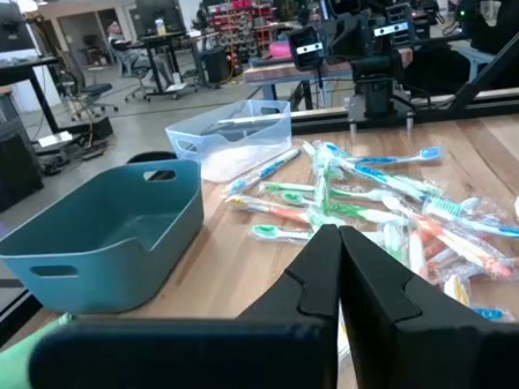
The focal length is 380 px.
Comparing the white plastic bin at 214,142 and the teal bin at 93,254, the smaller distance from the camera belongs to the teal bin.
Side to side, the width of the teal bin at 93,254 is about two hundred three millimetres.
